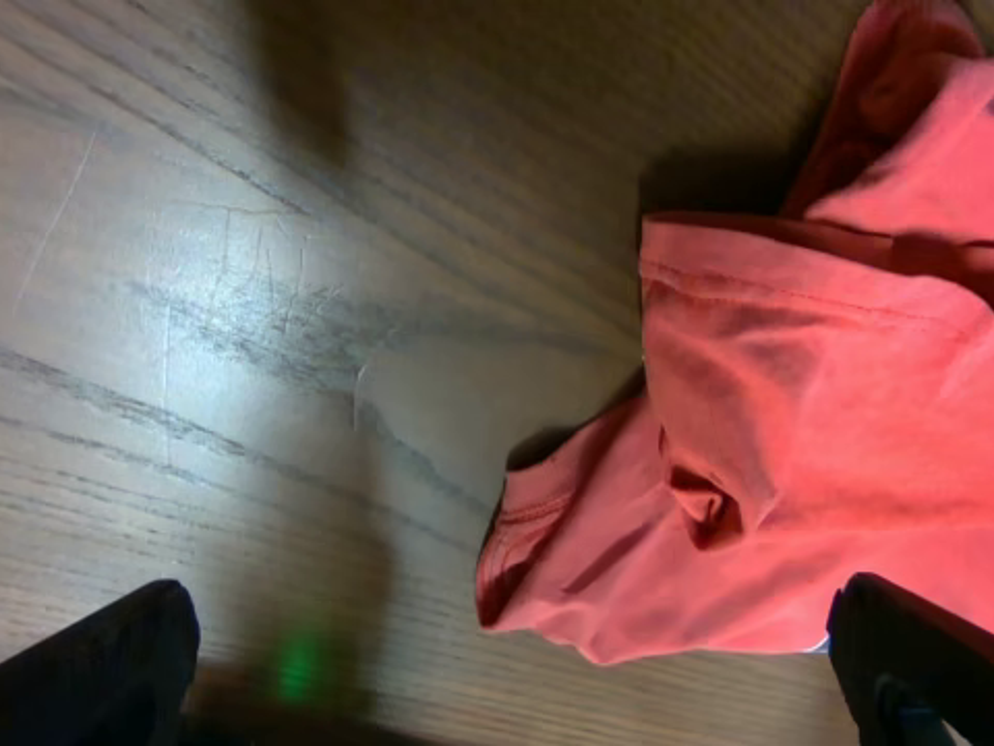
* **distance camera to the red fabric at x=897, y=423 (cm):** 23
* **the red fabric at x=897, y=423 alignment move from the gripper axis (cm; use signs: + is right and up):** 13, -4
